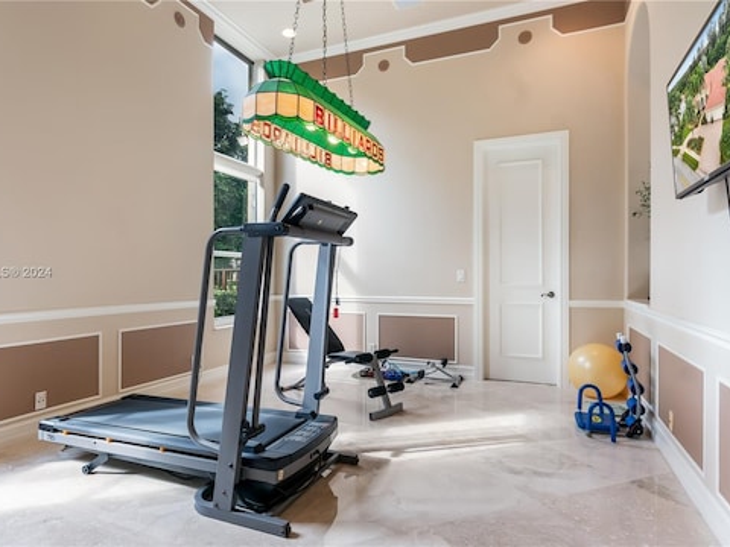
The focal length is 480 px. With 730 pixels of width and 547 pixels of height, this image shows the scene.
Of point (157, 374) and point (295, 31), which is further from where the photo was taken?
point (295, 31)

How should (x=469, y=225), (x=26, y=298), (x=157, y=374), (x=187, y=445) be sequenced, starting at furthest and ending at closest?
(x=469, y=225) → (x=157, y=374) → (x=26, y=298) → (x=187, y=445)

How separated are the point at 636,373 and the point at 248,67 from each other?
5472mm

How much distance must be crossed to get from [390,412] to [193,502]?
6.17ft

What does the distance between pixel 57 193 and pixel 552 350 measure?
15.8ft

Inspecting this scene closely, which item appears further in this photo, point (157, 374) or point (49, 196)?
point (157, 374)

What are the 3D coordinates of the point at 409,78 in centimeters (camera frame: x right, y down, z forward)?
(52, -230, 567)

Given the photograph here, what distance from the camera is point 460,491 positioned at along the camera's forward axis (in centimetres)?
261

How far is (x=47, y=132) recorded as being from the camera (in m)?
3.42

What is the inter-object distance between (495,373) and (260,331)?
368 cm

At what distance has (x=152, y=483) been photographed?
8.61 feet

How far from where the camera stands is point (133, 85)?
415 cm

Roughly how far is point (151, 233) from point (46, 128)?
1237mm

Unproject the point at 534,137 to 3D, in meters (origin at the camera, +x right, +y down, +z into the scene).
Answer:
(1.78, -1.43, 5.13)

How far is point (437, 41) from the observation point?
218 inches

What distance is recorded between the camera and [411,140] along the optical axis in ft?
18.6

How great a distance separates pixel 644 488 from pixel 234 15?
561 cm

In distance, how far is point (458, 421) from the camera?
3.86 metres

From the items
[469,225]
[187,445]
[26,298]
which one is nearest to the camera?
[187,445]

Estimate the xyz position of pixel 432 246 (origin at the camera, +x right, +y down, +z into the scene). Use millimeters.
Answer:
(772, -307, 5557)

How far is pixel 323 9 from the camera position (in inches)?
201

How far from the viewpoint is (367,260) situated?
19.2 ft
